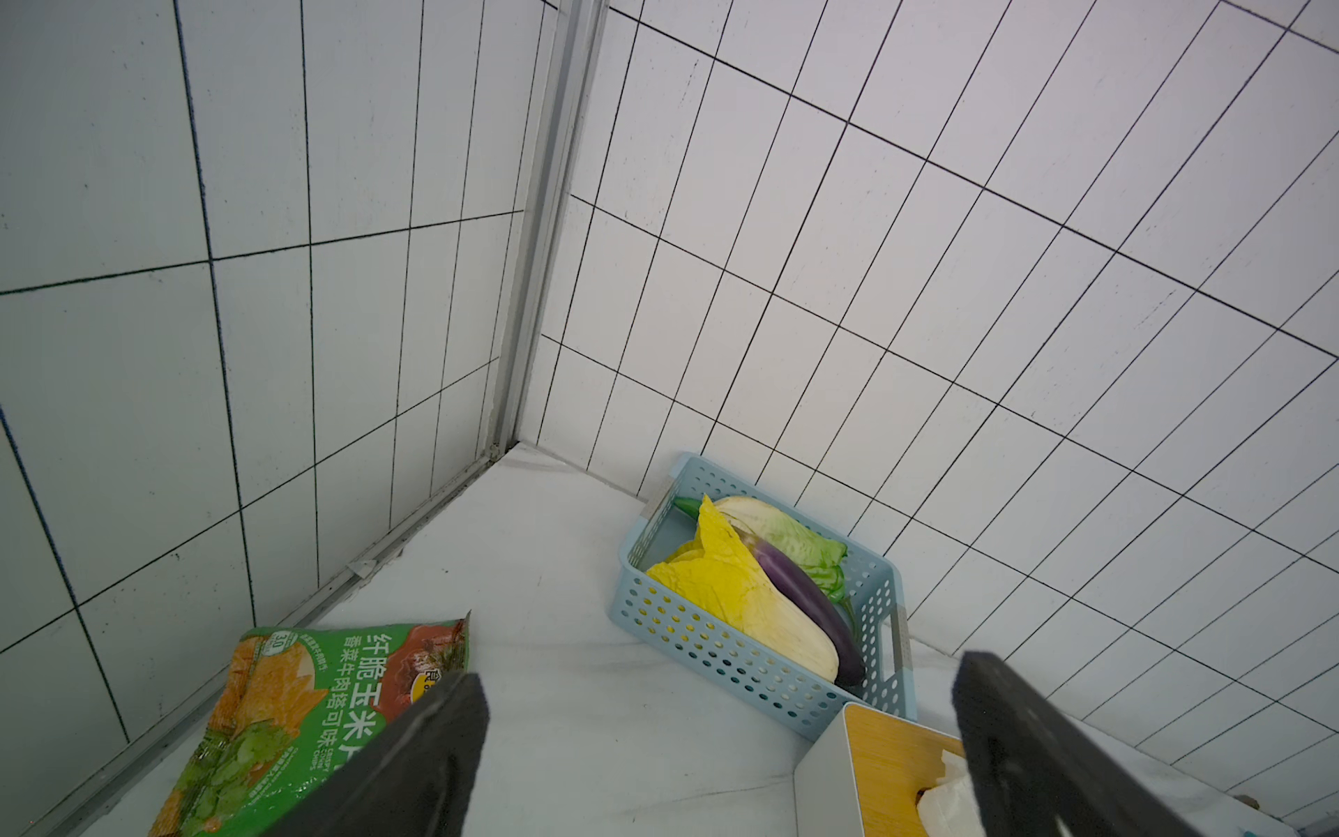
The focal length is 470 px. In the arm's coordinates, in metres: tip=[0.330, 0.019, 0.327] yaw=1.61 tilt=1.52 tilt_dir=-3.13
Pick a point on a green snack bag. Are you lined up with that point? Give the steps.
Green snack bag: pixel (318, 690)
Spot straight below the gripper: below the picture
Error right in the picture ~ -0.146 m
Error up in the picture ~ 0.126 m
Picture right, in the arm's axes = (cos(yaw), sin(yaw)) = (cos(1.61), sin(1.61)) = (-0.039, 0.999)
Picture up, in the arm's axes = (-sin(yaw), cos(yaw)) = (-0.999, -0.039)
Move = error right * picture right + error up * picture up = -0.146 * (-0.039, 0.999) + 0.126 * (-0.999, -0.039) = (-0.120, -0.151) m
New position = tip + move = (0.330, 0.019) + (-0.120, -0.151) = (0.210, -0.132) m
Distance to move = sqrt((-0.120)**2 + (-0.151)**2) = 0.193 m
Lined up (within 0.02 m)? 0.193 >= 0.02, so no
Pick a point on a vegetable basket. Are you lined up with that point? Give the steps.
Vegetable basket: pixel (778, 687)
Spot straight below the gripper: below the picture
Error right in the picture ~ 0.194 m
Error up in the picture ~ 0.197 m
Picture right, in the arm's axes = (cos(yaw), sin(yaw)) = (cos(1.61), sin(1.61)) = (-0.039, 0.999)
Picture up, in the arm's axes = (-sin(yaw), cos(yaw)) = (-0.999, -0.039)
Move = error right * picture right + error up * picture up = 0.194 * (-0.039, 0.999) + 0.197 * (-0.999, -0.039) = (-0.204, 0.186) m
New position = tip + move = (0.330, 0.019) + (-0.204, 0.186) = (0.126, 0.205) m
Distance to move = sqrt((-0.204)**2 + 0.186**2) = 0.276 m
Lined up (within 0.02 m)? 0.276 >= 0.02, so no
